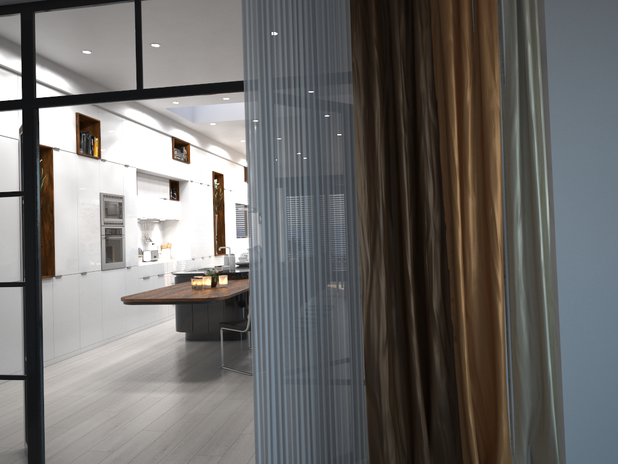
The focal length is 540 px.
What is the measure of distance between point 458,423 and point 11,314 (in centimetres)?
246

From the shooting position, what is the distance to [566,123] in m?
2.35

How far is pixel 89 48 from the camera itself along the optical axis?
299 cm

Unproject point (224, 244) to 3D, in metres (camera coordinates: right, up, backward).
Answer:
(-1.83, -0.59, -11.63)

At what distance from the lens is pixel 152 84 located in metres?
2.92

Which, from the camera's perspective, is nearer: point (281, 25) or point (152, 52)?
point (281, 25)

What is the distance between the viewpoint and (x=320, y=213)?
98.3 inches

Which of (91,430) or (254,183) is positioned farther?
(91,430)

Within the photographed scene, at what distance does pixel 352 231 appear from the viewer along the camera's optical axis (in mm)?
2440

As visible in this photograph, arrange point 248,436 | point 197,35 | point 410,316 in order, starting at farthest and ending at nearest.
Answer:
point 248,436, point 197,35, point 410,316

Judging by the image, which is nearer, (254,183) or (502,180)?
(502,180)

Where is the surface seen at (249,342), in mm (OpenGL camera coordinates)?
(-703, -1474, -6323)

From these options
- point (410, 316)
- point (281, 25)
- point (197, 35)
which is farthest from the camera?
point (197, 35)

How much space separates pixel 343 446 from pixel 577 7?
2208mm

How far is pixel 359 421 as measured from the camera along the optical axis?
2.41 metres

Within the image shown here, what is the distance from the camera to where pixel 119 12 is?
2.97 meters

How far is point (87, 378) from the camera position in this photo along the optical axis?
5205 mm

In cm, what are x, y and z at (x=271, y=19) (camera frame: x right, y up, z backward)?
(-18, 95, -257)

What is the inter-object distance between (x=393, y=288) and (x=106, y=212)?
5627 mm

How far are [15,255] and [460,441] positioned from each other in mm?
2544

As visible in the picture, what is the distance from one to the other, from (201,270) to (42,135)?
9.42 feet

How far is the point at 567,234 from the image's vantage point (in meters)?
2.34

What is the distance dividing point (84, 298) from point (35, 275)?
12.3 feet
